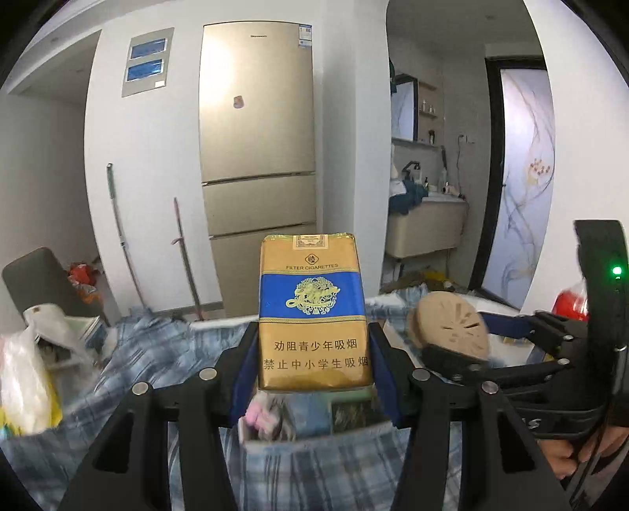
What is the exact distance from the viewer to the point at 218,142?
87.8cm

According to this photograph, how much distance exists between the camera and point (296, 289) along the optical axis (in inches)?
4.59

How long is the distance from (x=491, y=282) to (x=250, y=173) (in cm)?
203.5

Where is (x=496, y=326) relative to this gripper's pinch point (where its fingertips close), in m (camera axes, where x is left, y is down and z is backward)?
(-0.167, 0.022, -0.039)

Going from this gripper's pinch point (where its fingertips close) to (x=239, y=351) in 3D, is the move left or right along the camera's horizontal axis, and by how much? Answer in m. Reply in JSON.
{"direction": "left", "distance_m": 0.030}

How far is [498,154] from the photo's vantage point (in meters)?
1.349

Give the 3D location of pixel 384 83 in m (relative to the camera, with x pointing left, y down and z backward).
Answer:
(-0.400, -1.043, -1.056)

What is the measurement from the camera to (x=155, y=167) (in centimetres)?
119.1

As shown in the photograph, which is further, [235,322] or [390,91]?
[390,91]

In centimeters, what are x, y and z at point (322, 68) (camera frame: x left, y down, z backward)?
(-5.9, -138.8, -128.3)

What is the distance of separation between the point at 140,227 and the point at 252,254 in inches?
35.43

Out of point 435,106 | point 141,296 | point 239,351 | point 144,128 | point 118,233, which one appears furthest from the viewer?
point 435,106

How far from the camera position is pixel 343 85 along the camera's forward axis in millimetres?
1129

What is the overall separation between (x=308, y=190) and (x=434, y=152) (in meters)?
1.504

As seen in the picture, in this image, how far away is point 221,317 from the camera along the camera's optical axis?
64.46 inches

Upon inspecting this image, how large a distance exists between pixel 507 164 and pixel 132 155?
2688 mm

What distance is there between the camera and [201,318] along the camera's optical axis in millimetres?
1404

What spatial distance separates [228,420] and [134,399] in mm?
34

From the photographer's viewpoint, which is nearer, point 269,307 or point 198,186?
point 269,307

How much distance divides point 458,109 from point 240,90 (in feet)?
6.204

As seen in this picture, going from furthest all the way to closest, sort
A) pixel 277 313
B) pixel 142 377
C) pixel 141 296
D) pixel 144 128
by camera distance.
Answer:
pixel 141 296 → pixel 144 128 → pixel 142 377 → pixel 277 313

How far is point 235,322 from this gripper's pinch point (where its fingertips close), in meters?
0.371

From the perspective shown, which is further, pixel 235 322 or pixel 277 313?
pixel 235 322

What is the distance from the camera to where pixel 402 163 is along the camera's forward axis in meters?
1.768

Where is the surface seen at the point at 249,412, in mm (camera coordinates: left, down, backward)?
(75, 169, -233)

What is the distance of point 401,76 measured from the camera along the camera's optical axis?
147.0cm

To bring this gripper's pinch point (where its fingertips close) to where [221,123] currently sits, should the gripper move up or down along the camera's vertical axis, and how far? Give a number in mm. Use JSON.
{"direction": "up", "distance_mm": 640}
